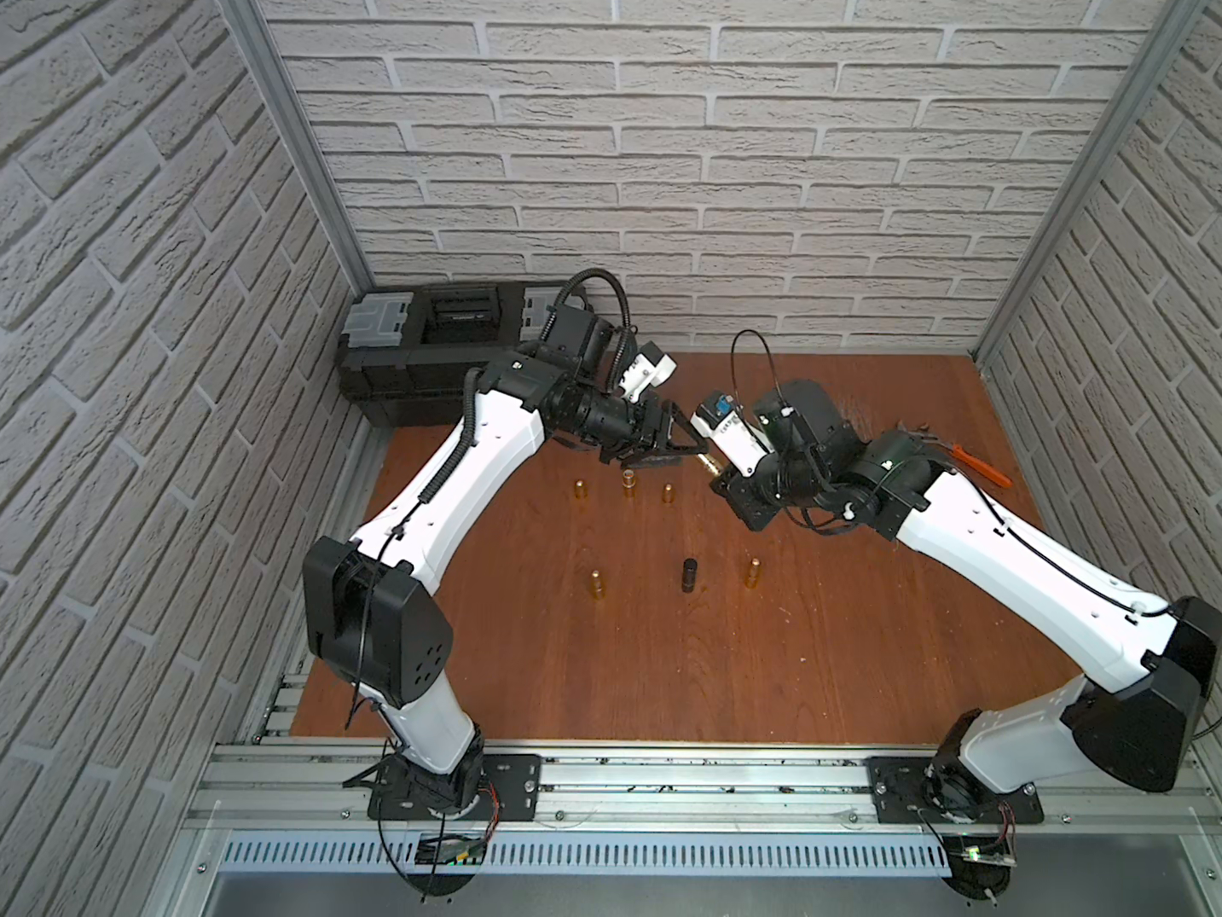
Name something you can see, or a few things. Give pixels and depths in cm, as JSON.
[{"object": "orange handled pliers", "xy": [979, 465], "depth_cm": 105.5}, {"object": "black grey toolbox", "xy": [431, 339], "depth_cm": 102.8}]
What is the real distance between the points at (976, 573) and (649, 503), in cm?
59.5
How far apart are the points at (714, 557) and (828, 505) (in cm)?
43.9
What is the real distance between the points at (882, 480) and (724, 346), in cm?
78.3
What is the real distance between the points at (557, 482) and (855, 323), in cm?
66.0
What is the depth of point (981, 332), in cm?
123.6
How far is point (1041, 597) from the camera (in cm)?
44.5
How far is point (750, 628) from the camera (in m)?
0.888
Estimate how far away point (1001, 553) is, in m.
0.463
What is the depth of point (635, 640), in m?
0.877
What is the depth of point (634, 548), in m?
0.967
